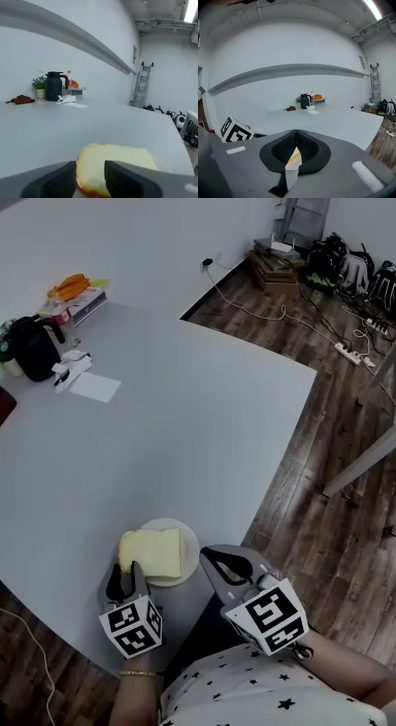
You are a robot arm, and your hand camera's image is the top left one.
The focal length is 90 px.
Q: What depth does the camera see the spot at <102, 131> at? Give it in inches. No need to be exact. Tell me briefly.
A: The distance between the lens and the spot at <102, 131> is 12 inches.
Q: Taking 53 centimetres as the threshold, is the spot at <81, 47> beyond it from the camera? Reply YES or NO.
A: YES.
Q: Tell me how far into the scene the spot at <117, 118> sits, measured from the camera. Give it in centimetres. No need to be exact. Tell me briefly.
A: The spot at <117, 118> lies at roughly 44 centimetres from the camera.
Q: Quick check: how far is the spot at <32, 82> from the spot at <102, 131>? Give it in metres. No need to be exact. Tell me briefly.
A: The spot at <102, 131> lies at a distance from the spot at <32, 82> of about 0.74 metres.
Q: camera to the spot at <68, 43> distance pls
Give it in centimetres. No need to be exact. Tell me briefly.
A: From where the picture was taken, the spot at <68, 43> is about 96 centimetres away.
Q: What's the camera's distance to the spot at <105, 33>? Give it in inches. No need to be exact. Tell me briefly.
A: The range from the camera to the spot at <105, 33> is 49 inches.
